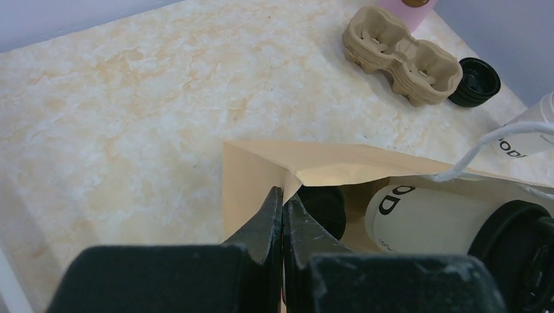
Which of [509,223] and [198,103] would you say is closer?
[509,223]

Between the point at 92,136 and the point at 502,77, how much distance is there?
0.808 m

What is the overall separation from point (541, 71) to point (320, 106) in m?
0.515

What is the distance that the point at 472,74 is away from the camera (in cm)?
56.1

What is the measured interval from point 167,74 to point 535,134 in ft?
2.012

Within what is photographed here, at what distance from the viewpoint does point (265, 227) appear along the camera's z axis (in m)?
0.092

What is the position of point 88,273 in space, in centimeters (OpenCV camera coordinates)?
(-2.1, 1.3, 3.2)

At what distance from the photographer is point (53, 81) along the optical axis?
1.465 feet

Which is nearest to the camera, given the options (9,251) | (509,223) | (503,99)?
(509,223)

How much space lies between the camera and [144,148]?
1.415ft

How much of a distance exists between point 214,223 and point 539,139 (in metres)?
0.535

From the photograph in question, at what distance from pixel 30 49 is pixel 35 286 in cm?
35.5

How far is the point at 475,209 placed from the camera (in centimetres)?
19.0

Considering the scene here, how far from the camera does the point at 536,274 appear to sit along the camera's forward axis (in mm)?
165

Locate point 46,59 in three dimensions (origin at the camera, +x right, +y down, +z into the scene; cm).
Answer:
(-35.8, -15.0, 45.8)

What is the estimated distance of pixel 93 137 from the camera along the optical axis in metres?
0.425

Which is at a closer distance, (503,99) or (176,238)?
(176,238)

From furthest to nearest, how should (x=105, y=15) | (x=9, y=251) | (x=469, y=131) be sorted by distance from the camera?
(x=469, y=131)
(x=105, y=15)
(x=9, y=251)

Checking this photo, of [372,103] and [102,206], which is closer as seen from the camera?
[102,206]

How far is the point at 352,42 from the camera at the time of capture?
50.4 cm

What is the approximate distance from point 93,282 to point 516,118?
66.0 centimetres

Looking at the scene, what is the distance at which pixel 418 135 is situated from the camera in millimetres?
528

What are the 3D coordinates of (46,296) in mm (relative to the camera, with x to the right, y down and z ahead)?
(-270, 164, 344)
